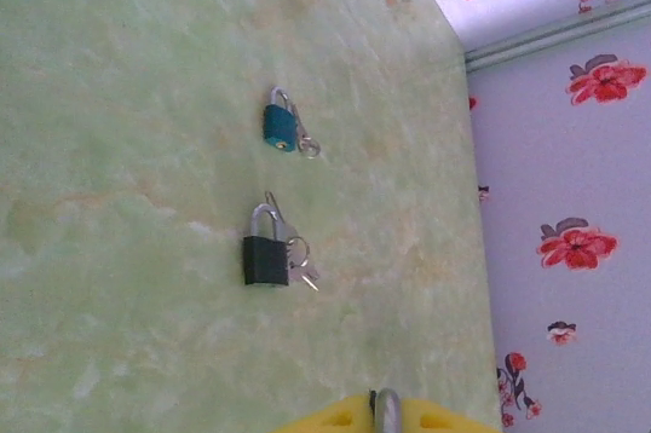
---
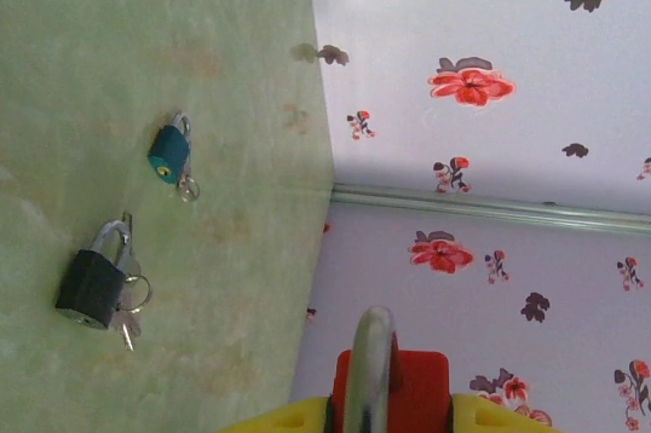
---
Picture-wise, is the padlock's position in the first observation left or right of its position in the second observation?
right
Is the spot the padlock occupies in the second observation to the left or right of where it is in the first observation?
left
